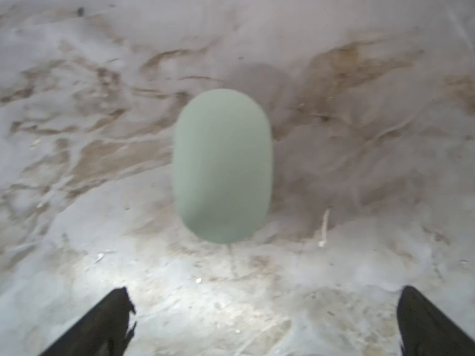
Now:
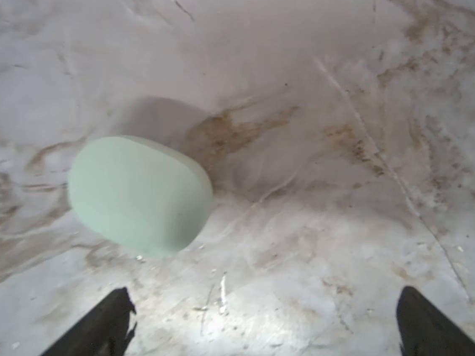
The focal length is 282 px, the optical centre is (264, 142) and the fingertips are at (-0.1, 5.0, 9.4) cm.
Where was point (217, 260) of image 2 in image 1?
[324, 193]
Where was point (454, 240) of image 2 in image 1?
out of view
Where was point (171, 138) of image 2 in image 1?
[295, 63]
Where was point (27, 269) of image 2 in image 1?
[124, 177]
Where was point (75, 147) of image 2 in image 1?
[194, 56]
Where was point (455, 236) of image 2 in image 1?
out of view
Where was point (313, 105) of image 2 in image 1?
[439, 52]
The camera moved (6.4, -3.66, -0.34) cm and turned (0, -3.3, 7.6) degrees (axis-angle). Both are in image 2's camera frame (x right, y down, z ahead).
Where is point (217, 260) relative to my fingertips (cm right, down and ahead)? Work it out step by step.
Match in image 1: (324, 193)
Lens distortion: small
Without the rotation = (324, 193) rotated by (0, 3.3, -7.6) degrees = (348, 184)
Disparity in x = 348 - 217 = 131 px
Pixels from centre = 348 - 264 = 84 px
Depth = (focal length * move right - pixels from centre * move ahead) / disparity = (282 * 6.4 - 84 * (-0.34)) / 131 = (1804.8 - (-28.56)) / 131 = 1833.36 / 131 = 14.0 cm
Right of the camera ~ -2.3 cm
Down from the camera ~ 5.5 cm
From the fingertips = (right, down, depth) - fingertips = (-2.3, 5.5, 14.0) - (-0.1, 5.0, 9.4) = (-2.2, 0.5, 4.6) cm
Is that point where the fingertips would close? no
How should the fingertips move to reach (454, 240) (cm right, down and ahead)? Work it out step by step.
Match in image 1: out of view, so can't triangulate
Depth ~ 13.9 cm
Right of the camera ~ 9.4 cm
Down from the camera ~ 4.5 cm
From the fingertips = (right, down, depth) - fingertips = (9.4, 4.5, 13.9) - (-0.1, 5.0, 9.4) = (9.5, -0.5, 4.5) cm
Is that point where the fingertips would close? no
